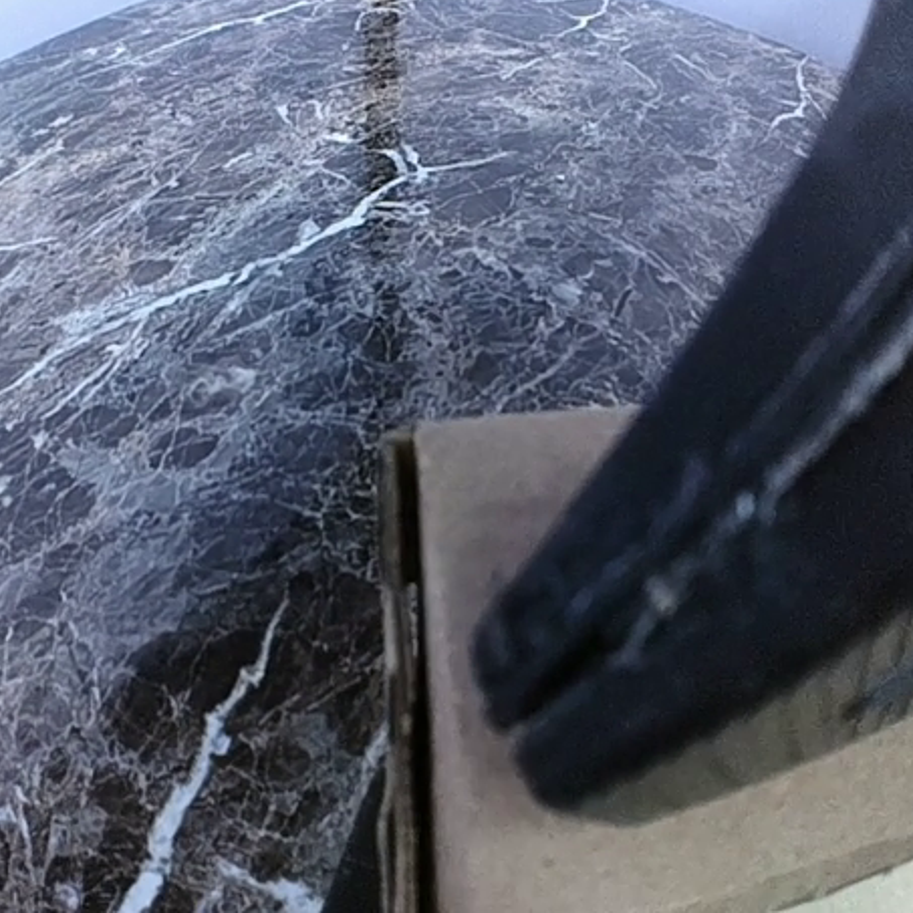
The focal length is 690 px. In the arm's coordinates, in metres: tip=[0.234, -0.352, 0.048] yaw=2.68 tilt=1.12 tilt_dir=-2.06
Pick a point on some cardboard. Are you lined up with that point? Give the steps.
Cardboard: pixel (472, 488)
Going straight down, the gripper lands at: (435, 799)
Error right in the picture ≈ 0.001 m
Error up in the picture ≈ 0.018 m
Picture right, in the arm's axes = (cos(yaw), sin(yaw)) = (cos(2.68), sin(2.68)) = (-0.895, 0.445)
Picture up, in the arm's axes = (-sin(yaw), cos(yaw)) = (-0.445, -0.895)
Move = error right · picture right + error up · picture up = 0.001 · (-0.895, 0.445) + 0.018 · (-0.445, -0.895) = (-0.009, -0.016) m
Target = tip + move = (0.234, -0.352) + (-0.009, -0.016) = (0.225, -0.368) m
Distance to move = √((-0.009)² + (-0.016)²) = 0.018 m
Lined up (within 0.02 m)? 0.018 < 0.02, so yes
